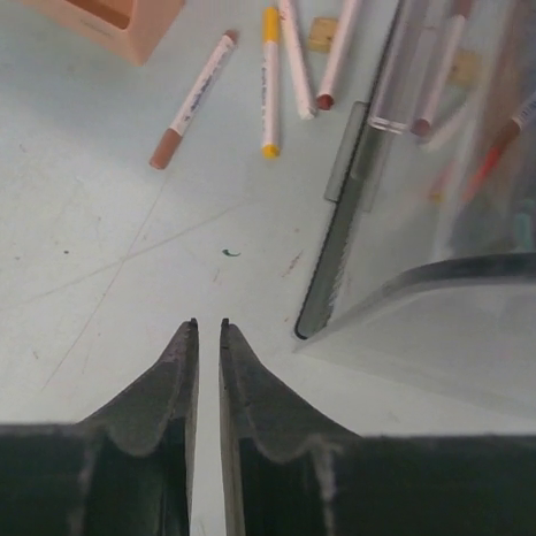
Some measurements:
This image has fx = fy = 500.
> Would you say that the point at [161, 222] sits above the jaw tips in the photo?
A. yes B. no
A.
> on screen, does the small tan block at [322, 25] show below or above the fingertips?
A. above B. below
A.
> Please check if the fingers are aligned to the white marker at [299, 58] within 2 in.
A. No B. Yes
A.
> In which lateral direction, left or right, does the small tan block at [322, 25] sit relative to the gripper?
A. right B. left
A.
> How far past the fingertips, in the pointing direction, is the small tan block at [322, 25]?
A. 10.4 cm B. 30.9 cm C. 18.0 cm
B.
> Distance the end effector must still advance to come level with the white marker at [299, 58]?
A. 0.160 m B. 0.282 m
B.
